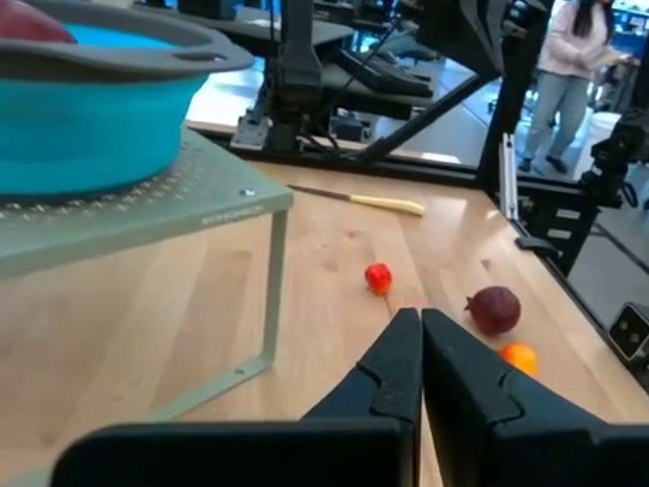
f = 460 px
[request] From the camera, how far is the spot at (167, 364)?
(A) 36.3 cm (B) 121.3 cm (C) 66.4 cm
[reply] A
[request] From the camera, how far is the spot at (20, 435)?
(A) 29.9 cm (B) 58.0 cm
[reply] A
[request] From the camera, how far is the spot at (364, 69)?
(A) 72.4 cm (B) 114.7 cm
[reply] B
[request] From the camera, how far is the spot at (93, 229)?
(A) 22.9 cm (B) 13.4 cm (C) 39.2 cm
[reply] A
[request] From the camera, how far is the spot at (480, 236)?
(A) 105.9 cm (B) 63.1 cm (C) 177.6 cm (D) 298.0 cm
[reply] B
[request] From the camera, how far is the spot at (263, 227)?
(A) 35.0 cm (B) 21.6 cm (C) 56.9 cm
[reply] C
